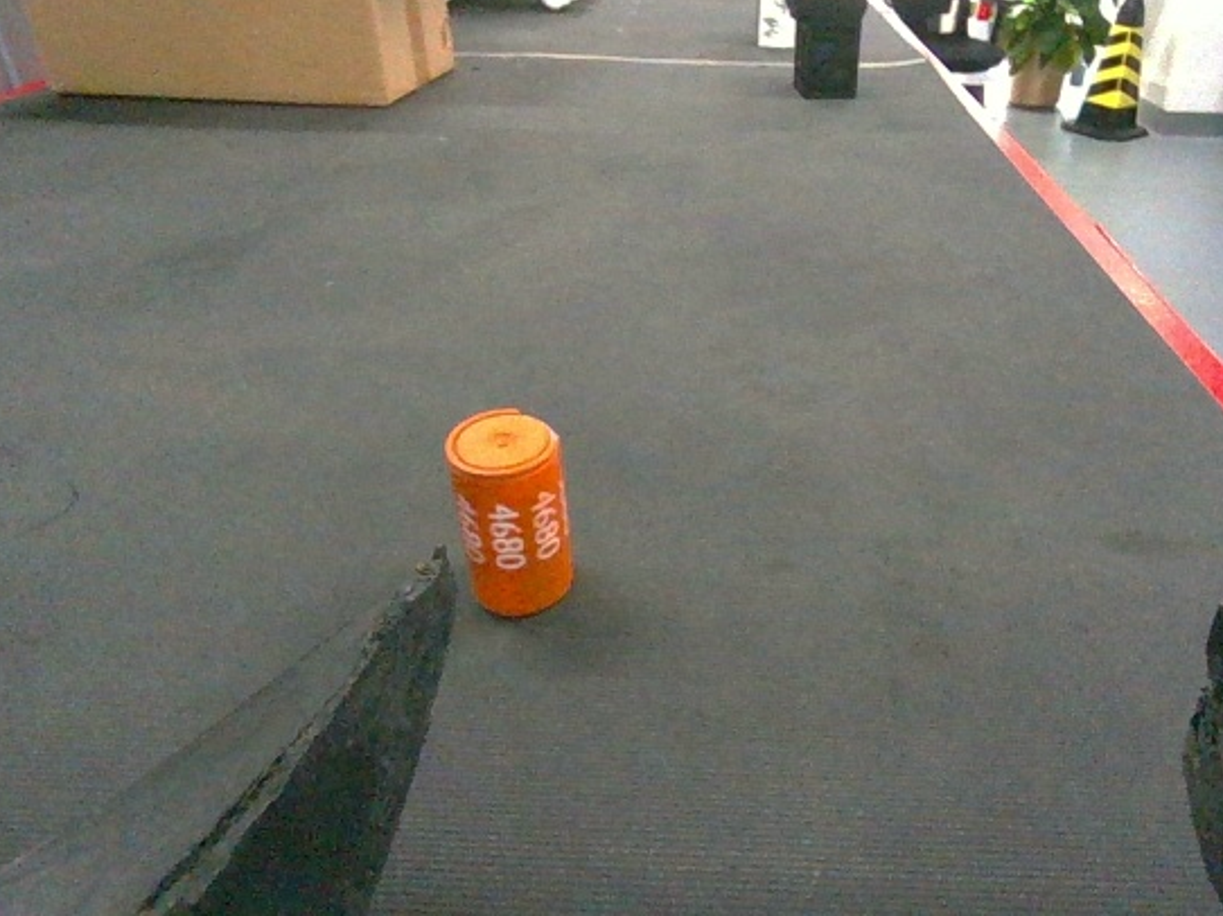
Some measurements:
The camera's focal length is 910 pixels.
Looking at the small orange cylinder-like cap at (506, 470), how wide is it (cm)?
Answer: 4.3 centimetres
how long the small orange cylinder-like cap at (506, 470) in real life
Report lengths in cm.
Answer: 8.9 centimetres
